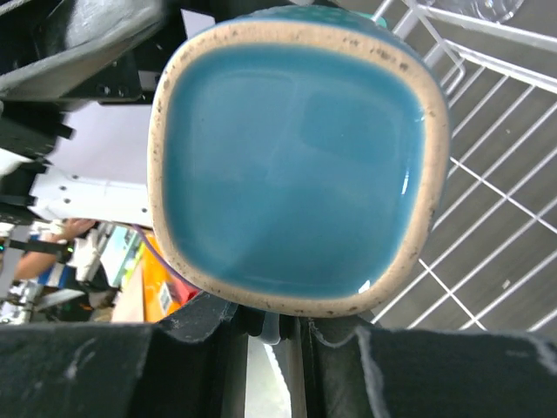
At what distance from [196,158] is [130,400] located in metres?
0.054

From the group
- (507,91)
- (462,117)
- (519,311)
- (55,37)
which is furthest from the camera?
(462,117)

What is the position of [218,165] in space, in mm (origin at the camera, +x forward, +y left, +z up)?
(75, 13, 10)

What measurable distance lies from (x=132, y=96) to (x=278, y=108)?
0.402 ft

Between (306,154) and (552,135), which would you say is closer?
(306,154)

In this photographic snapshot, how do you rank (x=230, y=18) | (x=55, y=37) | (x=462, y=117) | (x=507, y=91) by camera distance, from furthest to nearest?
(x=462, y=117), (x=507, y=91), (x=230, y=18), (x=55, y=37)

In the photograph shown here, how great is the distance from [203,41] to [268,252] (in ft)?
0.153

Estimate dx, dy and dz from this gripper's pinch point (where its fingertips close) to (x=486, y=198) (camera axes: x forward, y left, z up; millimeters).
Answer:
(168, -198, 32)

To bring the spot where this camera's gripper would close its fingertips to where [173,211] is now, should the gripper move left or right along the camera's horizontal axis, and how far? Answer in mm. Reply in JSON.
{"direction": "left", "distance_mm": 20}

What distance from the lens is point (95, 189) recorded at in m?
0.439

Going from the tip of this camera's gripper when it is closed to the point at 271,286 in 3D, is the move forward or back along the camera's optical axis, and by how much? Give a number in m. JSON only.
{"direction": "back", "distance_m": 0.068}

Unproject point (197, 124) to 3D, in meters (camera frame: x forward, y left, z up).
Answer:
(0.073, 0.018, 0.019)

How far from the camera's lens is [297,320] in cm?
7.7

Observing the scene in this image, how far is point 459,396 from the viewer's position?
30mm

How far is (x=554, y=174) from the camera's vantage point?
281 millimetres

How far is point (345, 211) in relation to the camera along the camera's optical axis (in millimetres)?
75

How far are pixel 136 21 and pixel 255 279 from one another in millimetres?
80

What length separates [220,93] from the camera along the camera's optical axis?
7.1cm

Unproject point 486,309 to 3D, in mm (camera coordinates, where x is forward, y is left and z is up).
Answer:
(291, -180, -84)

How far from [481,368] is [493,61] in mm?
370

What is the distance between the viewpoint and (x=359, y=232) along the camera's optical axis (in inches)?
2.96

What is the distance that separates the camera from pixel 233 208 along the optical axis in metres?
0.078

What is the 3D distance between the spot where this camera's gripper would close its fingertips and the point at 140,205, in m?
0.359

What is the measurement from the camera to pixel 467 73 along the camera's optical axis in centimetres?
36.4

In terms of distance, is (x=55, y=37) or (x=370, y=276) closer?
(x=370, y=276)

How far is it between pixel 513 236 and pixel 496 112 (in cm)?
12.5

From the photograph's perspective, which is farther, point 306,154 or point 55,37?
point 55,37
